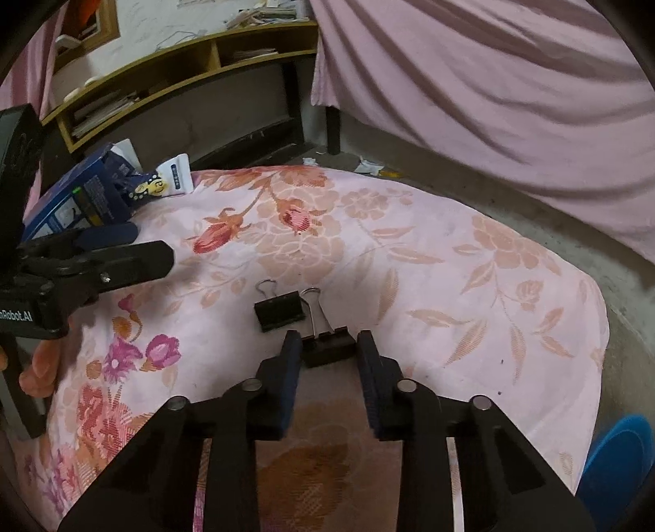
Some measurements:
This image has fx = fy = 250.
The segment joining the pink floral cloth at [430, 254] and the point at [534, 250] has a length of 8.0 cm.
The pink floral cloth at [430, 254] is at a depth of 14.0 cm.
In terms of distance to the camera, between the point at [461, 355] and the point at [316, 149] the larger belongs to the point at [316, 149].
Along the optical axis, the point at [165, 126] is offset behind the point at [502, 147] by 20.0 cm.
The actual distance between the point at [165, 126] and the point at [502, 147] is close to 124.8 cm.
The estimated depth of the point at [351, 429] from the camera is 9.0 cm.
In the real scene, the point at [461, 355] and the point at [351, 429] are separated by 6.4 cm, point to point.
